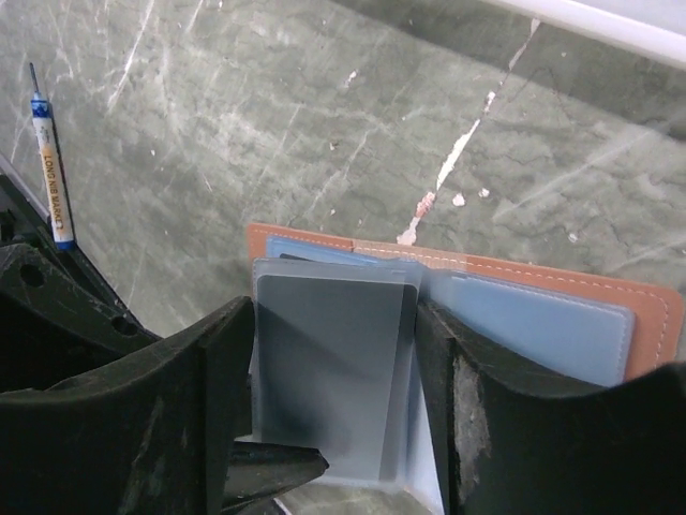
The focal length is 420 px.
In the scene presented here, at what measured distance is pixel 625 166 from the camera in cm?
11.0

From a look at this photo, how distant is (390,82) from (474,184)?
4.5 centimetres

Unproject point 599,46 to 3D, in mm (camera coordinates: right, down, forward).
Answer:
(64, -54, 108)

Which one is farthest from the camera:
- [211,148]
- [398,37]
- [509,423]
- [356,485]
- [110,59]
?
[110,59]

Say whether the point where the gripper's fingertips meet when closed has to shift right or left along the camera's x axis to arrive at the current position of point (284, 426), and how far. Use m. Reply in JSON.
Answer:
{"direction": "left", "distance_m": 0.022}

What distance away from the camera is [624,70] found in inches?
4.17

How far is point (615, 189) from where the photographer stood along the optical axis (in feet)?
0.370

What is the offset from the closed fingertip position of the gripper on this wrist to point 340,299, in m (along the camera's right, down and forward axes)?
(0.000, -0.002, -0.008)

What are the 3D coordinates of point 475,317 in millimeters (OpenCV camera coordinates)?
(41, 21, 140)

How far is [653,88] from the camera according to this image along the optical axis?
104 millimetres

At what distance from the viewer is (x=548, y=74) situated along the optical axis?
11.6 cm

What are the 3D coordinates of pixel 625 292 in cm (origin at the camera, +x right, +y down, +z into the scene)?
(7.7, 1.1, 11.6)

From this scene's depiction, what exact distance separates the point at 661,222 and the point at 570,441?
8.7 cm

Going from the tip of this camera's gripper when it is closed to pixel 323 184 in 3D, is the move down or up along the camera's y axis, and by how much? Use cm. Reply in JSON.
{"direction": "up", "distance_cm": 4.5}

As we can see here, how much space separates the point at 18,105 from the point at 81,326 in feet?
0.927

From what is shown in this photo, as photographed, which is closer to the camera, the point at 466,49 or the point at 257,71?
the point at 466,49

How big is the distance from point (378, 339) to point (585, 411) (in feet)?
0.335

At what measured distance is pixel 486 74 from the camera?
0.125m

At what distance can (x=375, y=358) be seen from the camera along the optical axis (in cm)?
14.6

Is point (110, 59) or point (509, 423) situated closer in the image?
point (509, 423)

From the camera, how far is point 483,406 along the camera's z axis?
7.2 cm

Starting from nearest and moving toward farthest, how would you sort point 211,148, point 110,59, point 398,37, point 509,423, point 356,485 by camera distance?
point 509,423, point 398,37, point 356,485, point 211,148, point 110,59

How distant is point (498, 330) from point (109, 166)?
0.808ft

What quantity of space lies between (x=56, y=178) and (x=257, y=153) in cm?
20.1

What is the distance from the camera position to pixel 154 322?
0.270 meters

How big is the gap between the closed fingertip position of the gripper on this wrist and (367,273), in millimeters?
16

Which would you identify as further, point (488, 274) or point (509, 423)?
point (488, 274)
